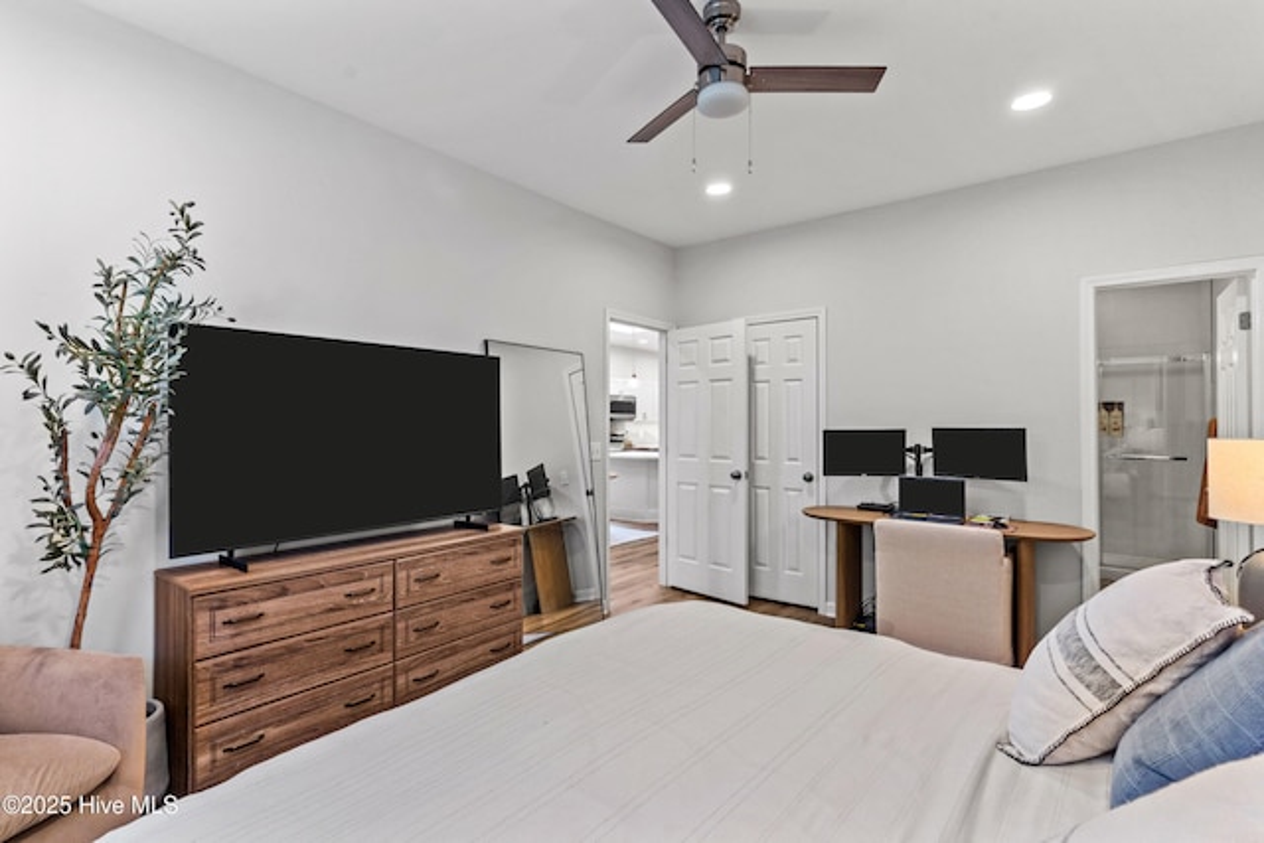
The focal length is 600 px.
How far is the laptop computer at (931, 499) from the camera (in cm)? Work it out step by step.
Edge pixels: (898, 495), (966, 501)
Actual size: about 40.0 cm
Size in the image = sqrt((966 - 898)^2 + (501 - 495)^2) = 68 px
Distance = focal length * actual size / size in the image = 600 * 40.0 / 68 = 352.9 cm
